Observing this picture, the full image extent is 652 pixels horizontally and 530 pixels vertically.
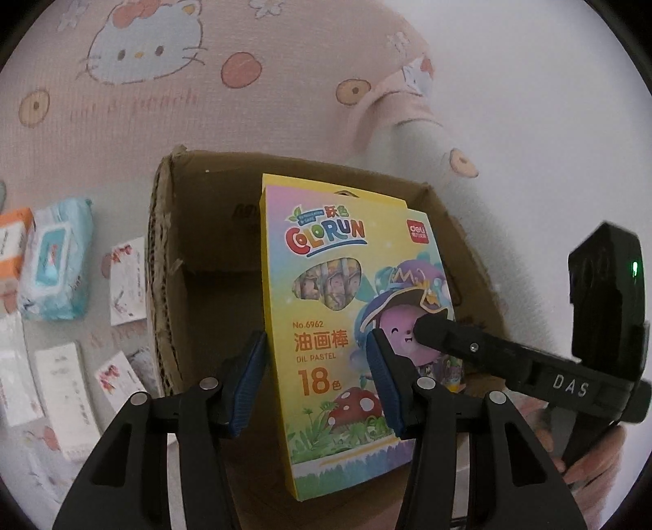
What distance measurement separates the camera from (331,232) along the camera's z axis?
146mm

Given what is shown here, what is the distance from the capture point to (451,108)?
0.37 m

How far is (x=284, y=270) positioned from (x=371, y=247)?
59 millimetres

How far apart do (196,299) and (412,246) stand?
0.707 feet

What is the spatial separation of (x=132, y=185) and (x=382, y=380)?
1.313 ft

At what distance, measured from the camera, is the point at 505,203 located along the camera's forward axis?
291 mm

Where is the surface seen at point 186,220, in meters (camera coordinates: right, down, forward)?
(-0.103, -0.039, 0.169)

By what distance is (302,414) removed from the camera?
0.10 metres

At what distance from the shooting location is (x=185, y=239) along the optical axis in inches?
7.33

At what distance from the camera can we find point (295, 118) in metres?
0.38

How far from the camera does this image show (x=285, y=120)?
37.5 cm

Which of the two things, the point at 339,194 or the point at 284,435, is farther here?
the point at 339,194

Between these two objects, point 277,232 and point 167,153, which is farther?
point 167,153

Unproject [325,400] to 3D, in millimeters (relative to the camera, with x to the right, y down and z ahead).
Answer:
(2, 63, 111)

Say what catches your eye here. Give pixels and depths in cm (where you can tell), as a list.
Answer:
- orange-and-white box [12, 245]
- blue wet-wipe pack [57, 265]
- open cardboard box [212, 228]: 18.9 cm
- pink Hello Kitty cloth [143, 82]
- yellow oil pastel box [342, 318]: 13.0 cm

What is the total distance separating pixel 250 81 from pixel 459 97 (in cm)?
39.0

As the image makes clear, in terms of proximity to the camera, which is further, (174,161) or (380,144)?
(380,144)

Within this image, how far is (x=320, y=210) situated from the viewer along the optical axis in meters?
0.15
